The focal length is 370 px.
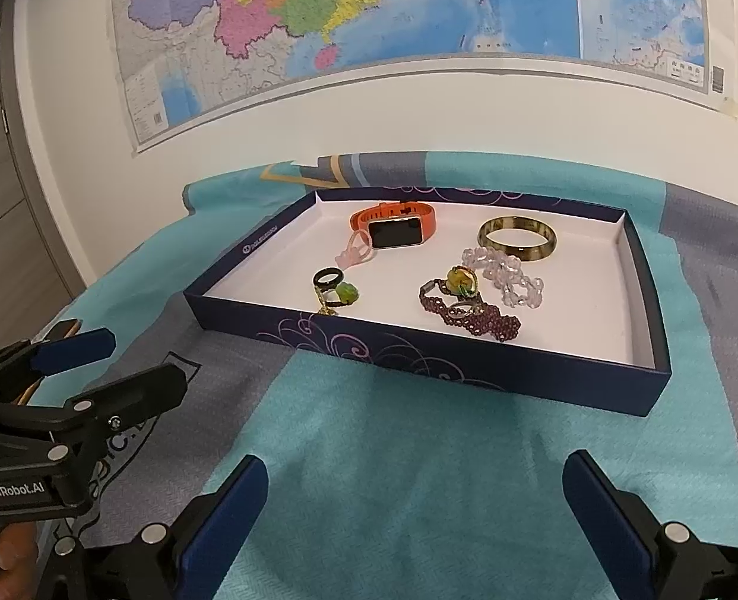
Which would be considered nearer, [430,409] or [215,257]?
[430,409]

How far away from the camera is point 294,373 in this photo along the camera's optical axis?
20.1 cm

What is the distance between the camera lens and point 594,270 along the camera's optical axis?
22.7 cm

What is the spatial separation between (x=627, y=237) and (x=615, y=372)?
0.16 metres

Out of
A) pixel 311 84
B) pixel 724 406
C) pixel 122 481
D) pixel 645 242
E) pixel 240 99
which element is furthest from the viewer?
pixel 240 99

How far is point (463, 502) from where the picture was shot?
12.2 centimetres

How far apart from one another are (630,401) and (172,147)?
738 millimetres

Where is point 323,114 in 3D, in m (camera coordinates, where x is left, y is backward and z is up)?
(0.062, -0.417, 0.236)

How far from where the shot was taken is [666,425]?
0.398 ft

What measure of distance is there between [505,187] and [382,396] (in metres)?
0.27

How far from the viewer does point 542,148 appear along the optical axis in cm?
32.3

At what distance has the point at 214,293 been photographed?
266mm

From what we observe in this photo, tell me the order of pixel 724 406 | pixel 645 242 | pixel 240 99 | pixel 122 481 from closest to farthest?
pixel 724 406
pixel 122 481
pixel 645 242
pixel 240 99

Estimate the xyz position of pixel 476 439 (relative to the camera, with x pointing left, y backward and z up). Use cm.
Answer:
(-4.6, -14.4, -6.0)

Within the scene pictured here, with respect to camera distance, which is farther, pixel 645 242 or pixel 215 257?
pixel 215 257

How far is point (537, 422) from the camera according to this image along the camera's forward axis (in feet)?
0.47

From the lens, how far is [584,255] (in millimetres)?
243

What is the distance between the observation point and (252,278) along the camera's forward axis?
0.969 feet

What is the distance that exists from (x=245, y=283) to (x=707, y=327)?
34.6 centimetres

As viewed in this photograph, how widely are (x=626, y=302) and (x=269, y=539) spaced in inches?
9.56

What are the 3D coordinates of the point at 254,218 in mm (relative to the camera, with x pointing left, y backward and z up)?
(146, -440, 105)

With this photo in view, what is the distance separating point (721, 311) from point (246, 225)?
1.575 ft
